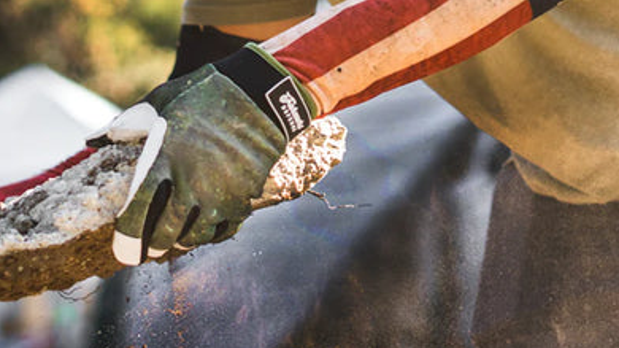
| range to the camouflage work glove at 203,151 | 1.17 metres |
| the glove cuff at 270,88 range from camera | 1.18 metres |
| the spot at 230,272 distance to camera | 1.76 metres |
